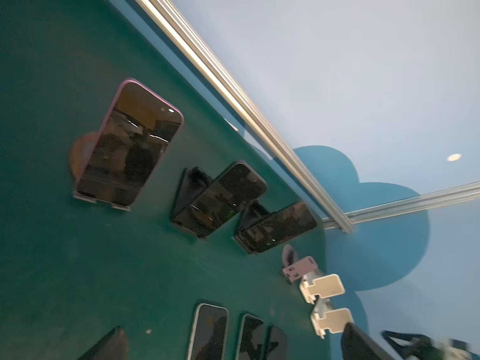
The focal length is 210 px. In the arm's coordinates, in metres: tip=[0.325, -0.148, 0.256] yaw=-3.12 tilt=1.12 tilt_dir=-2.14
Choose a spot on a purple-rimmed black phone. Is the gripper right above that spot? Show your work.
Purple-rimmed black phone: at (132, 145)
Spot straight below the gripper: (77, 306)
Offset right in the image ≈ -0.009 m, after correcting for the viewing angle (in raw pixels, the point is right of the landing spot)
Offset up in the image ≈ 0.152 m
Image right, in the arm's axes = (cos(yaw), sin(yaw)) = (cos(-3.12), sin(-3.12)) = (-1.000, -0.022)
Image up, in the arm's axes = (-sin(yaw), cos(yaw)) = (0.022, -1.000)
Move = offset right × image right + offset up × image up = -0.009 × (-1.000, -0.022) + 0.152 × (0.022, -1.000) = (0.012, -0.152) m
Goal = tip + move = (0.325, -0.148) + (0.012, -0.152) = (0.337, -0.300) m
Length of the move = √(0.012² + (-0.152)²) = 0.152 m
Lined up (within 0.02 m)? 0.152 ≥ 0.02, so no
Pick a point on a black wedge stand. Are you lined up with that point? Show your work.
Black wedge stand: at (191, 188)
Spot straight below the gripper: (77, 306)
Offset right in the image ≈ 0.133 m
Offset up in the image ≈ 0.180 m
Image right, in the arm's axes = (cos(yaw), sin(yaw)) = (cos(-3.12), sin(-3.12)) = (-1.000, -0.022)
Image up, in the arm's axes = (-sin(yaw), cos(yaw)) = (0.022, -1.000)
Move = offset right × image right + offset up × image up = 0.133 × (-1.000, -0.022) + 0.180 × (0.022, -1.000) = (-0.129, -0.183) m
Goal = tip + move = (0.325, -0.148) + (-0.129, -0.183) = (0.196, -0.331) m
Length of the move = √((-0.129)² + (-0.183)²) = 0.224 m
Lined up (within 0.02 m)? 0.224 ≥ 0.02, so no
